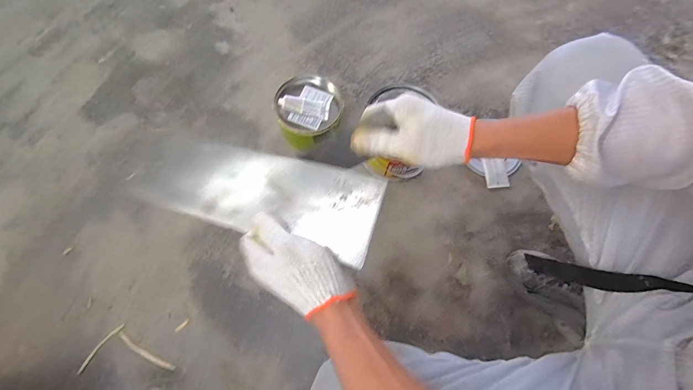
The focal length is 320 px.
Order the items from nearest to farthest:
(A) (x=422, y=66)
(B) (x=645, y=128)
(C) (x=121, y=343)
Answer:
(B) (x=645, y=128) < (C) (x=121, y=343) < (A) (x=422, y=66)

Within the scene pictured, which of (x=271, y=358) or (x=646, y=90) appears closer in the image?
(x=646, y=90)

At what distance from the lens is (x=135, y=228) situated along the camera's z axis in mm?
713

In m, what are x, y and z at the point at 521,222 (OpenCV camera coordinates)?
(0.399, 0.064, 0.728)

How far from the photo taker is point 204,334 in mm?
650

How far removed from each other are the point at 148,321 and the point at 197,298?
0.102 m

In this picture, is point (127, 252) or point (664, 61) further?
point (664, 61)

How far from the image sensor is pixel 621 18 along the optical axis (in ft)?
3.003

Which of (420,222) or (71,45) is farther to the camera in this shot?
(71,45)

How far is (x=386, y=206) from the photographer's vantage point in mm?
718

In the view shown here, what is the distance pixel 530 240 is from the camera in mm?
710

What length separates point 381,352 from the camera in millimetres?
299

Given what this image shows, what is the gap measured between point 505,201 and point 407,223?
240mm

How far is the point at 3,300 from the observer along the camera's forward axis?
0.661 m

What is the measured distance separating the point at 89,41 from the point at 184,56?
26.7 cm

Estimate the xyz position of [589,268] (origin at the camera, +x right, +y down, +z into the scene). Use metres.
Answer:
(0.330, 0.100, 0.432)

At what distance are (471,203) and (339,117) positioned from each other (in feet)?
1.178

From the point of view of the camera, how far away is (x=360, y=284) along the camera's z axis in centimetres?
66.6

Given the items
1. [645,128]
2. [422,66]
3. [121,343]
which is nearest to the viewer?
[645,128]

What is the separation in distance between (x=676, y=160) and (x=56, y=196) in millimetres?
1054

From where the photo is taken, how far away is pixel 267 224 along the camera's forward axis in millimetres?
340

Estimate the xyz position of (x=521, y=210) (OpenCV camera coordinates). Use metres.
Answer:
(0.403, 0.036, 0.735)

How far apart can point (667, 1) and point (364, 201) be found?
4.084ft
